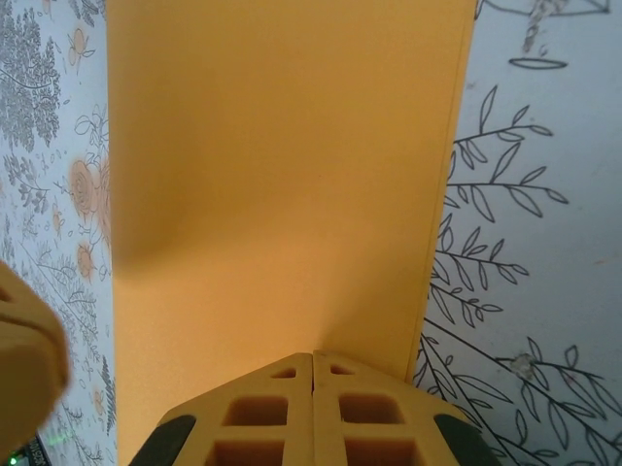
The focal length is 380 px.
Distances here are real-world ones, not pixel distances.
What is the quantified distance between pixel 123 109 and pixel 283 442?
0.122 metres

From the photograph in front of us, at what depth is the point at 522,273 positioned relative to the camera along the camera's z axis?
0.062 m

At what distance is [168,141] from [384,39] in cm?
7.3

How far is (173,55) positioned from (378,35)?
65 millimetres

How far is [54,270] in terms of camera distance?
240 millimetres

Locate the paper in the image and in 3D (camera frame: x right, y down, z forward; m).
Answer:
(282, 175), at (-0.007, -0.013, 0.090)

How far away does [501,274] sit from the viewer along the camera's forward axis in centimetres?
6.4

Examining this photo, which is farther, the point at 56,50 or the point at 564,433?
the point at 56,50

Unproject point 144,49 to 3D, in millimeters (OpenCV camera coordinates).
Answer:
(-52, -57, 118)

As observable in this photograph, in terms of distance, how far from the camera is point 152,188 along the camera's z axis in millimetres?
128

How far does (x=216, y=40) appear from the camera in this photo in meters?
0.097

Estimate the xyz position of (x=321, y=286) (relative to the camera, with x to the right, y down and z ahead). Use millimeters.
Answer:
(2, 12, 88)

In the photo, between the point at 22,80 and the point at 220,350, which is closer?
the point at 220,350

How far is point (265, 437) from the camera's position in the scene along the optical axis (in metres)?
0.059

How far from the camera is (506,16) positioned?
0.059m

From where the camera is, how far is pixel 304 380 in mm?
76

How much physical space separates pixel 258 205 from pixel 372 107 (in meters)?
0.038
